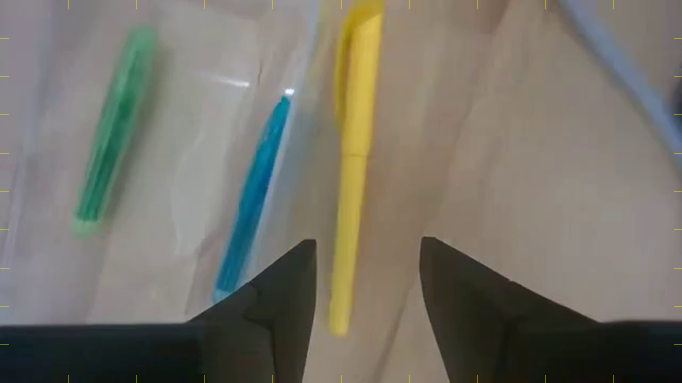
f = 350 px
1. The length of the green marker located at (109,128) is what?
Around 3.7 inches
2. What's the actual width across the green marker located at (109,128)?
Around 0.6 inches
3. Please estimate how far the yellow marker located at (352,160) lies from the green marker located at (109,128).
Around 4.0 inches
